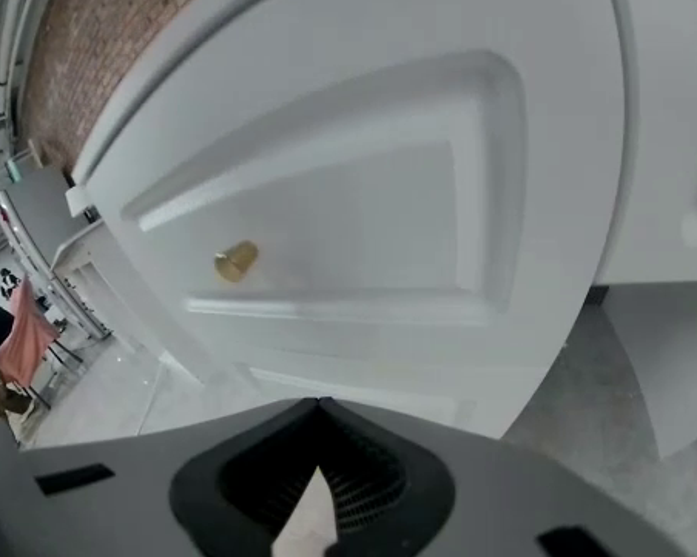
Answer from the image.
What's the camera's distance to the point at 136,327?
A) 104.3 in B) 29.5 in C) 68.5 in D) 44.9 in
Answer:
B
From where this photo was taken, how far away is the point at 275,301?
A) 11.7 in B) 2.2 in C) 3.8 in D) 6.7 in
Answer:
D
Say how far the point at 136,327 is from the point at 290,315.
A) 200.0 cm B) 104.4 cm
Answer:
B
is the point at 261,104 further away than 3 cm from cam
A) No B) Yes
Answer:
B
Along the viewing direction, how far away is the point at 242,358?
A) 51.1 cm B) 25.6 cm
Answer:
B
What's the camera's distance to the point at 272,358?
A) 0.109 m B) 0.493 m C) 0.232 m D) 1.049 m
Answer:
C
